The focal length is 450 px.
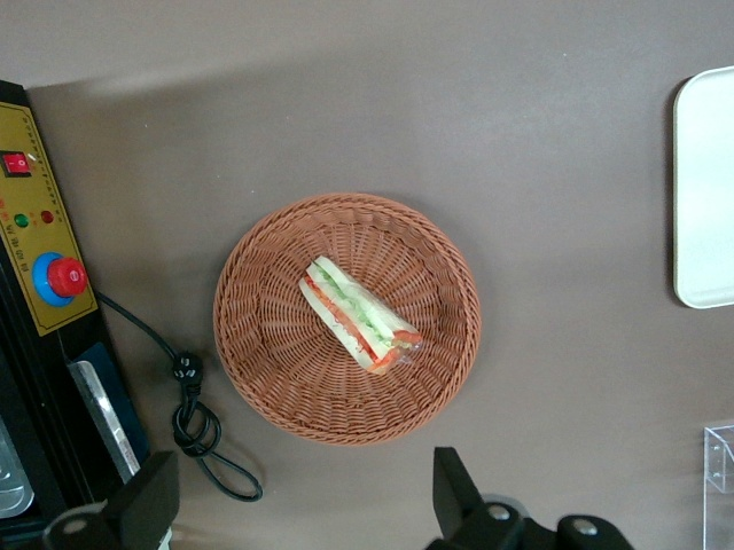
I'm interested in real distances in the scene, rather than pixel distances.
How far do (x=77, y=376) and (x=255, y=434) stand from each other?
0.222 metres

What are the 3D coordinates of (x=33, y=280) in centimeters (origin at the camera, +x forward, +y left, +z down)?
(43.2, 32.9, 0.0)

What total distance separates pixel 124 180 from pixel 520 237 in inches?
18.21

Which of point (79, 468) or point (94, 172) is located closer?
point (79, 468)

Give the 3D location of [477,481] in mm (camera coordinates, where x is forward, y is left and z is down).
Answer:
(596, -145, 271)

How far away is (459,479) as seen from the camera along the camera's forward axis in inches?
4.84

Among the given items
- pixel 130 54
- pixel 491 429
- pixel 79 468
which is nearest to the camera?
pixel 79 468

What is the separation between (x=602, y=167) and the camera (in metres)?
0.501

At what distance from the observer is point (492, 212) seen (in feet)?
1.683

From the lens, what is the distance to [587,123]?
0.490 m

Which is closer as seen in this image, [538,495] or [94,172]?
[94,172]

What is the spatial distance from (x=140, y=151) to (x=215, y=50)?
140 mm

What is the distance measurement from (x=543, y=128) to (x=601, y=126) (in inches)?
2.56

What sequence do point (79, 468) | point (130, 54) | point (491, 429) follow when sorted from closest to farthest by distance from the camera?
point (79, 468) < point (130, 54) < point (491, 429)

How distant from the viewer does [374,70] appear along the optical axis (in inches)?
18.87

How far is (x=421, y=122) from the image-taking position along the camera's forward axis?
0.491m

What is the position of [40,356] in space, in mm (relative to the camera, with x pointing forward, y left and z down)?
(424, 316, 73)

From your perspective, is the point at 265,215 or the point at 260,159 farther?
the point at 260,159

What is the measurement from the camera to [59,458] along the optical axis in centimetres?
43.1

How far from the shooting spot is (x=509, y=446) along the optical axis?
58.3 cm

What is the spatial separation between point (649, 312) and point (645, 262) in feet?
0.207

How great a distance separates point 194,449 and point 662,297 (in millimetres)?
610

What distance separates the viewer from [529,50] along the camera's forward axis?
1.553 ft
